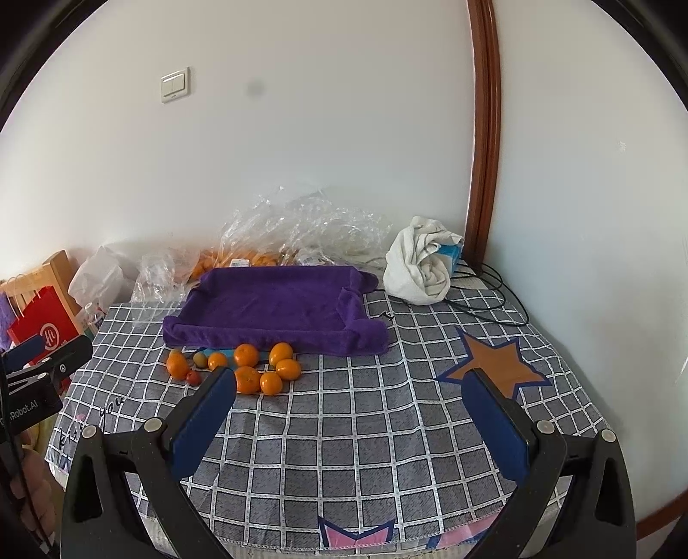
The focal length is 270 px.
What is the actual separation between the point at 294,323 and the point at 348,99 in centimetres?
52.4

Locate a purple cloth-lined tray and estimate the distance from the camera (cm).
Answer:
[275, 308], 49.5 cm

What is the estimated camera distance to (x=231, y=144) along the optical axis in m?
0.53

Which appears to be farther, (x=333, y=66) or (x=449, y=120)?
(x=449, y=120)

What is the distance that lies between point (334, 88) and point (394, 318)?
0.54 metres

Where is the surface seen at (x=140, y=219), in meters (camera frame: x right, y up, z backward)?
(-0.623, 0.222, -0.590)

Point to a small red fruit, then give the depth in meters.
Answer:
[192, 377], 0.337 meters

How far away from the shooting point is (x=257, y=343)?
0.40m

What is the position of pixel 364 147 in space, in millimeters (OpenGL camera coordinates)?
(38, 356, -579)

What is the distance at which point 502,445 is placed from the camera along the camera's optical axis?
0.07 m

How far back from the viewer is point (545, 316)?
18.15 inches

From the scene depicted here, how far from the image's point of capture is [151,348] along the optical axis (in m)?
0.40

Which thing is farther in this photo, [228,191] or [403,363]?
[228,191]

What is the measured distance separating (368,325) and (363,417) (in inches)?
5.56

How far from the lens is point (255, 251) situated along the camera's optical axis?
0.62 metres

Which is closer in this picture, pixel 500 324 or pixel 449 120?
pixel 500 324

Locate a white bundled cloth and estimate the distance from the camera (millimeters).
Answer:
[424,267], 512 millimeters

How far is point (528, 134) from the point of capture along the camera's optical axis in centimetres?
41.3

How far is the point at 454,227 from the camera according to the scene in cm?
71.5

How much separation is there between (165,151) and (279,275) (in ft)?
1.58
